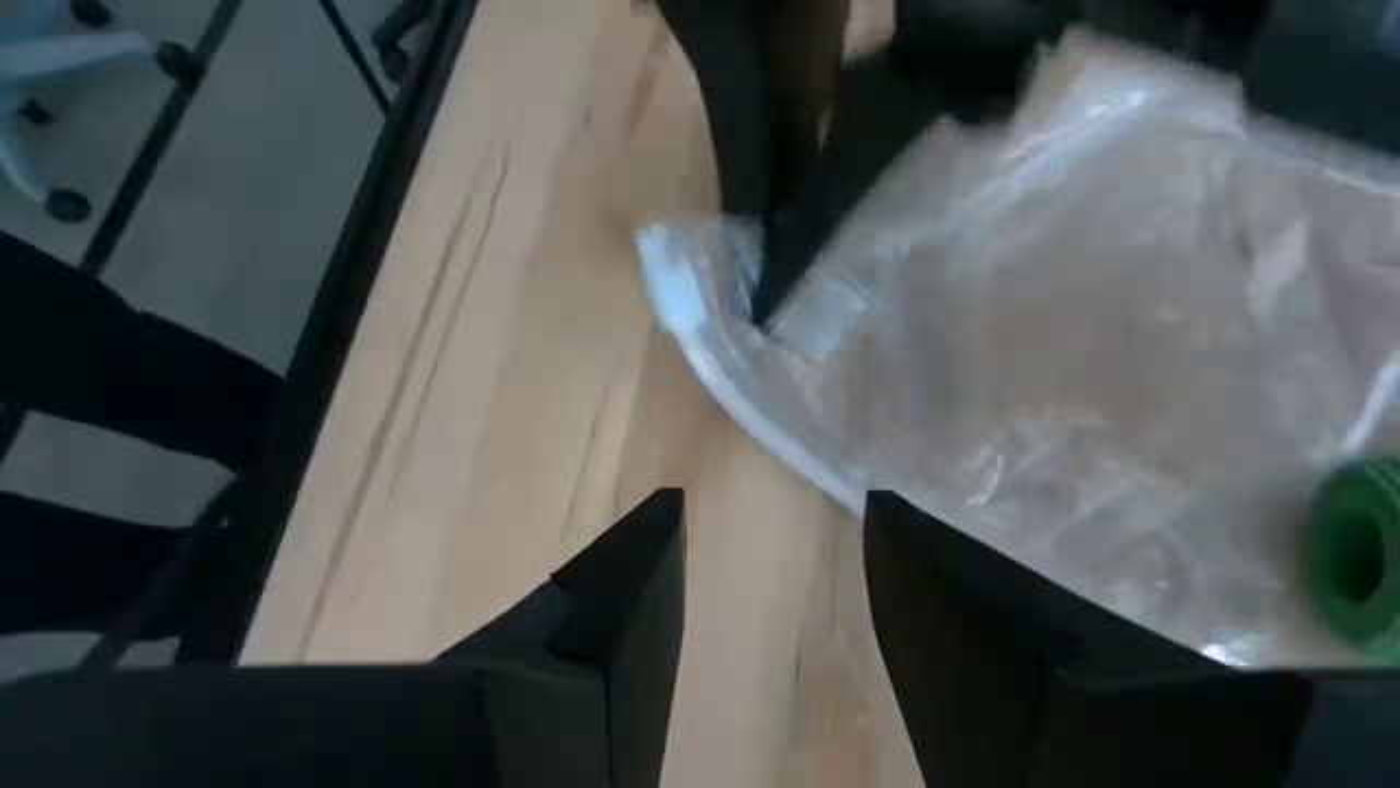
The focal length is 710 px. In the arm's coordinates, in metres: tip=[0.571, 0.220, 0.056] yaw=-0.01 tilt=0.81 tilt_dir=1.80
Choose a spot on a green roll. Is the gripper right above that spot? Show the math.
Green roll: at (1352, 522)
Where the gripper would land: (819, 579)
Error right in the picture ~ 0.105 m
Error up in the picture ~ 0.007 m
Picture right, in the arm's axes = (cos(yaw), sin(yaw)) = (cos(-0.01), sin(-0.01)) = (1.000, -0.010)
Picture up, in the arm's axes = (-sin(yaw), cos(yaw)) = (0.010, 1.000)
Move = error right * picture right + error up * picture up = 0.105 * (1.000, -0.010) + 0.007 * (0.010, 1.000) = (0.105, 0.006) m
New position = tip + move = (0.571, 0.220) + (0.105, 0.006) = (0.676, 0.226) m
Distance to move = sqrt(0.105**2 + 0.006**2) = 0.105 m
Lined up (within 0.02 m)? 0.105 >= 0.02, so no
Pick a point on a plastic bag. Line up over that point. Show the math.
Plastic bag: at (1077, 353)
Where the gripper would land: (819, 579)
Error right in the picture ~ 0.064 m
Error up in the picture ~ 0.051 m
Picture right, in the arm's axes = (cos(yaw), sin(yaw)) = (cos(-0.01), sin(-0.01)) = (1.000, -0.010)
Picture up, in the arm's axes = (-sin(yaw), cos(yaw)) = (0.010, 1.000)
Move = error right * picture right + error up * picture up = 0.064 * (1.000, -0.010) + 0.051 * (0.010, 1.000) = (0.065, 0.050) m
New position = tip + move = (0.571, 0.220) + (0.065, 0.050) = (0.636, 0.270) m
Distance to move = sqrt(0.065**2 + 0.050**2) = 0.082 m
Lined up already (within 0.02 m)? 0.082 >= 0.02, so no
